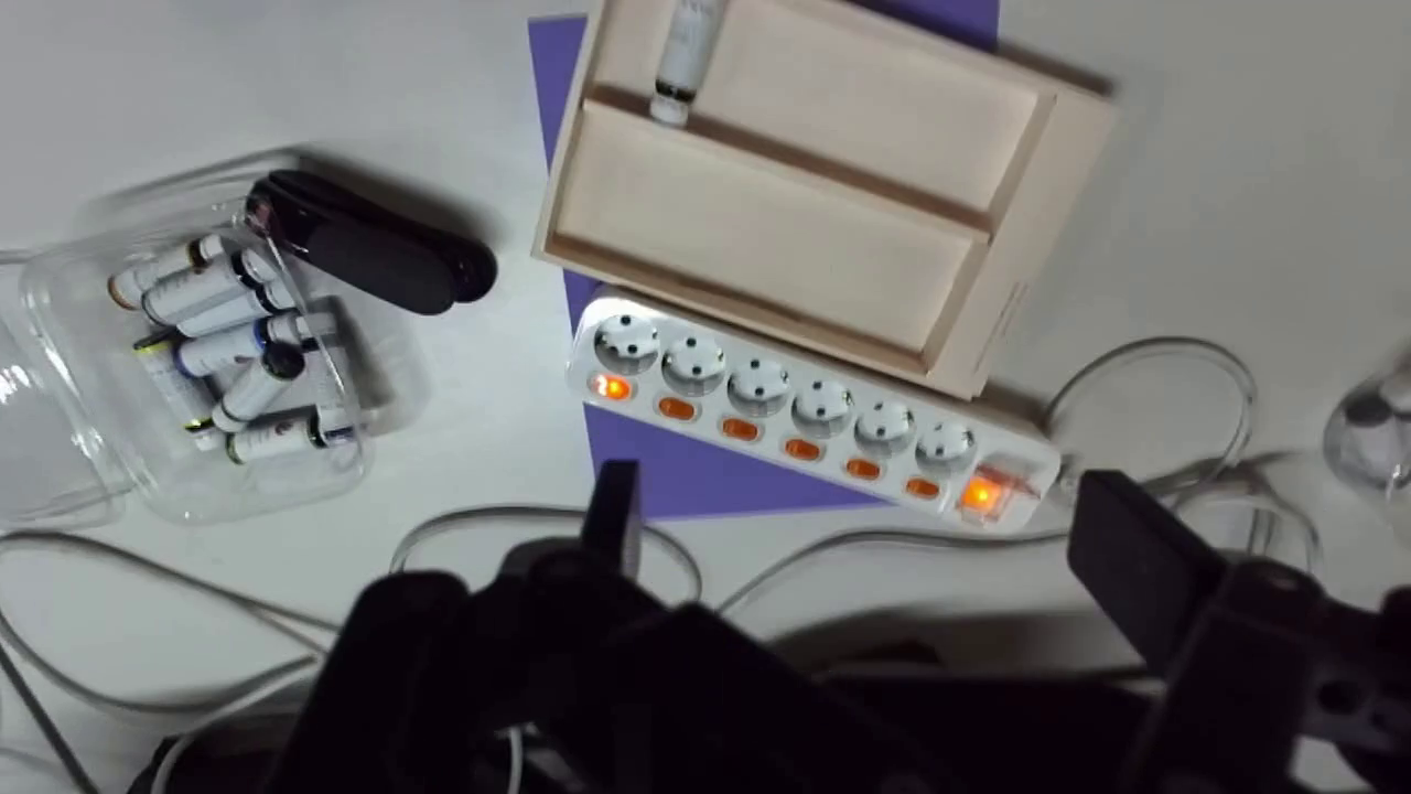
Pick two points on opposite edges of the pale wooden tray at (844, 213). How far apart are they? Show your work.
Real size ≈ 28.3 cm
Edges: (573, 91), (1049, 250)
Size in the image = √((1049 - 573)² + (250 - 91)²) = 502 px
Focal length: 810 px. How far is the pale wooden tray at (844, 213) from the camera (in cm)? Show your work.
Depth = focal length · real size / size in the image = 810 · 28.3 / 502 = 45.7 cm
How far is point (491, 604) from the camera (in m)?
0.114
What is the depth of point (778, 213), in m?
0.476
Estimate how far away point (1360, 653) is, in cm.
11.2
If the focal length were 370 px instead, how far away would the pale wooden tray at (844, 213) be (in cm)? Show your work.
Depth = focal length · real size / size in the image = 370 · 28.3 / 502 = 20.9 cm
